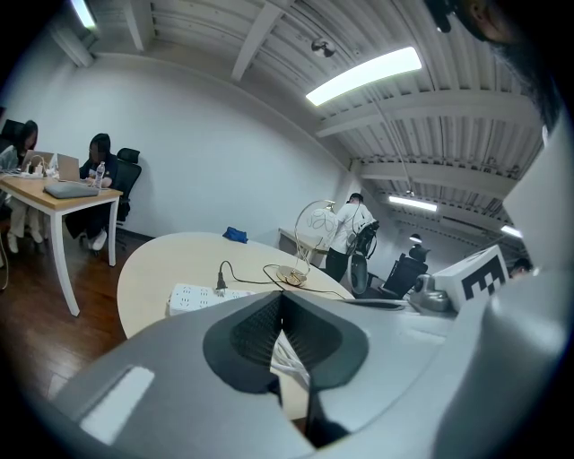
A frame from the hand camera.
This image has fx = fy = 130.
### What's the camera's distance to the spot at <332, 118>?
1.91 m

### What's the camera's distance to the strip near <208, 296>?
0.27 m

### What's the camera's distance to the spot at <321, 249>?
1.75 m

